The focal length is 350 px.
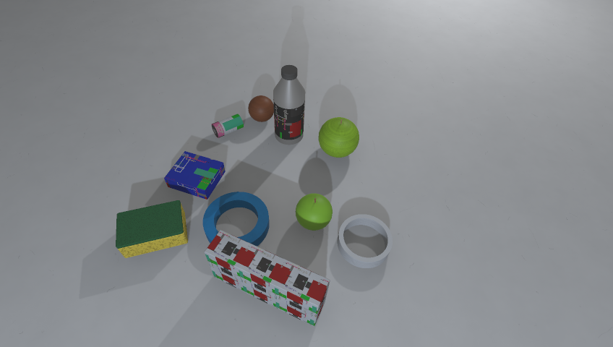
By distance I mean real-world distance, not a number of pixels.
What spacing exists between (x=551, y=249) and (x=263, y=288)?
0.51 m

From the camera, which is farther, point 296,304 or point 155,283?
point 155,283

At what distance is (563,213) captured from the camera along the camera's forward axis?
67.0cm

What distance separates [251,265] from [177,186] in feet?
0.86

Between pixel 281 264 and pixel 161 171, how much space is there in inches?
13.97

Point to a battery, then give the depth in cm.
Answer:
(227, 126), 74.4 cm

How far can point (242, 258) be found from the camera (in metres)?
0.49

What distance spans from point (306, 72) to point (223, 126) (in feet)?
1.00

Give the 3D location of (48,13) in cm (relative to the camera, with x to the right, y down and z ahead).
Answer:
(-78.9, -48.9, 106.3)

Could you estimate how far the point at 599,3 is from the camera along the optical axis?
1271 mm

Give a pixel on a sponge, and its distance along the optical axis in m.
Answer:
[151, 228], 0.567 m

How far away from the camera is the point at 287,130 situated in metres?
0.72

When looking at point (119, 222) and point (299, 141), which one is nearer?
point (119, 222)

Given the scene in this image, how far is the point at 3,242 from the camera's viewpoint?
23.00 inches

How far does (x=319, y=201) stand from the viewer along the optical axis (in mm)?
592

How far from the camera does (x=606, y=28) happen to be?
115.1 cm

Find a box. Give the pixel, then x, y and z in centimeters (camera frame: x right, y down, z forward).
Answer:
[195,175], at (-20.8, 0.3, 65.4)

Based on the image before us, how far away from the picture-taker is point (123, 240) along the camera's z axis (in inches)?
21.72

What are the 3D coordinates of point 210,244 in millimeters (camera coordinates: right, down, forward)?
(-137, 102, 499)

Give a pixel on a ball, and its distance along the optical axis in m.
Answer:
(261, 108), 0.753 m

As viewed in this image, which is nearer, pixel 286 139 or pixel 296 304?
pixel 296 304
